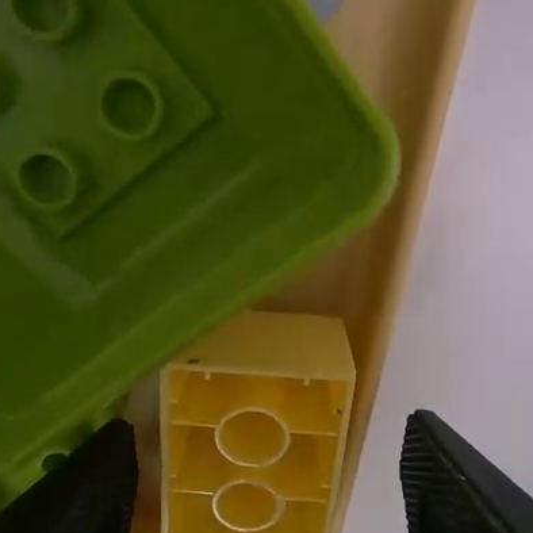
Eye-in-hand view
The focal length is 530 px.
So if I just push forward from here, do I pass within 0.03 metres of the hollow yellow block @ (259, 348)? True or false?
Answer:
True.
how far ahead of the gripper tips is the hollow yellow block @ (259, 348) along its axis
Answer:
6 millimetres from the fingertips.
